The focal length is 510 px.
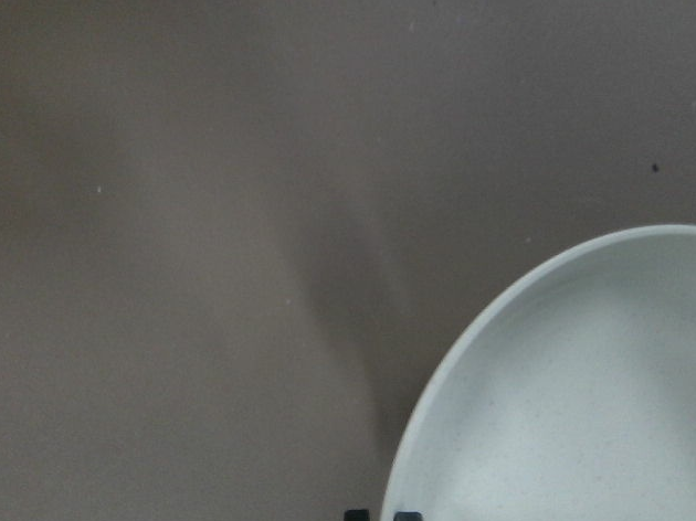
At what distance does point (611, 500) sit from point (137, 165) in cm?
20.3

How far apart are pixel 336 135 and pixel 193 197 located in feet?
0.176

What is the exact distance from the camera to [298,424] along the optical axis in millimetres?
177

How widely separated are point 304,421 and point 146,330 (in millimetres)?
62

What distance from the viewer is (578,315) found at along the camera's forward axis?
181 millimetres

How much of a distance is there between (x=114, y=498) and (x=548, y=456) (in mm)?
149

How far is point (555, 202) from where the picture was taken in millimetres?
188

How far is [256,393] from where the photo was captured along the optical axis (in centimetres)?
17.6

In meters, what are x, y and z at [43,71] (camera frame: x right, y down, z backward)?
(-0.102, -0.064, -0.173)

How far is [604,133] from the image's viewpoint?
0.190 metres

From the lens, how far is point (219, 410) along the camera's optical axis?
17.5 cm

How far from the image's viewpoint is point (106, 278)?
0.173 metres

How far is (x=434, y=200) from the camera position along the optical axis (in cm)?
18.4

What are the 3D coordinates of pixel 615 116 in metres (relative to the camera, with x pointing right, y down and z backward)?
(0.099, -0.053, -0.190)

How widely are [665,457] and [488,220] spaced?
0.107 meters

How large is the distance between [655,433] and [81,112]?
0.230 metres

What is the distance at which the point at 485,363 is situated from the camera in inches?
6.89

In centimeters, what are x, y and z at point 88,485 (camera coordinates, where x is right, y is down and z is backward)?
(-8.7, 7.5, -17.1)
